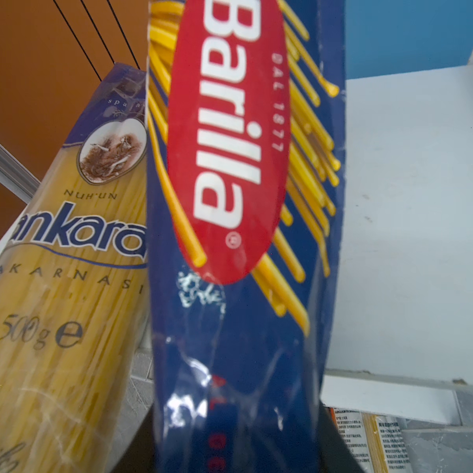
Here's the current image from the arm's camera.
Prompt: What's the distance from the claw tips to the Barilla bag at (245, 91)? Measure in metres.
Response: 0.088

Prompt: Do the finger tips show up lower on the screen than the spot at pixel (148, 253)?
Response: yes

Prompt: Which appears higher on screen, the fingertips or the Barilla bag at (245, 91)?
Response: the Barilla bag at (245, 91)

